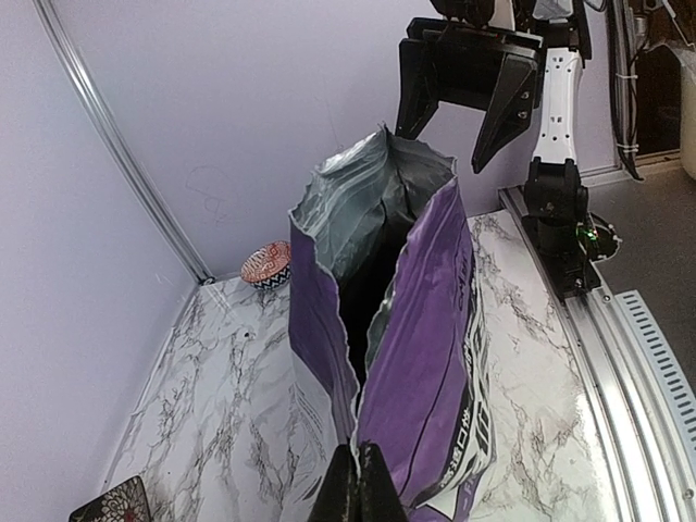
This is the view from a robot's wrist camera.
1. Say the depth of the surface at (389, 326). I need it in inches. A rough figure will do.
Close to 4 inches.
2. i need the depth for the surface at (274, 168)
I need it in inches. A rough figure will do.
Depth: 28 inches.
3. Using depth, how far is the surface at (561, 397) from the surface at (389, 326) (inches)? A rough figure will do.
roughly 14 inches
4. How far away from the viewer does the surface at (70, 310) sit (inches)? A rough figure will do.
It's about 20 inches away.
